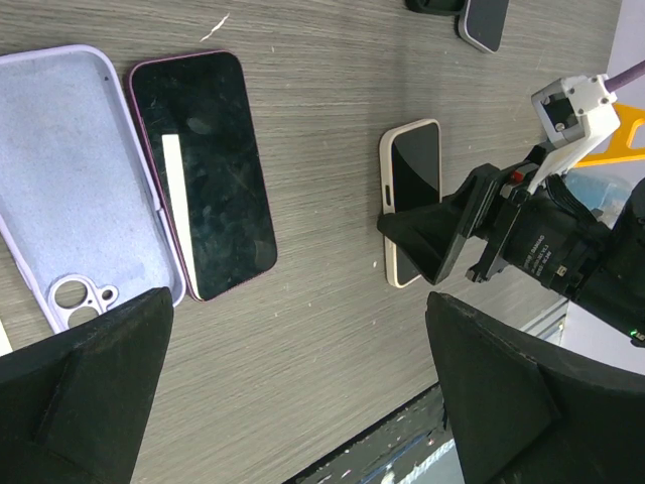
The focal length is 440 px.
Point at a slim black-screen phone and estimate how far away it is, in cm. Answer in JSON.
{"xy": [187, 90], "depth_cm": 24.5}
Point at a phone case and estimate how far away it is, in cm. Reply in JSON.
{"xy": [30, 106], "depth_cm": 20.1}
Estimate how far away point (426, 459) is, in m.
0.579
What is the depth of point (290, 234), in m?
0.330
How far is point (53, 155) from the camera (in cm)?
21.3
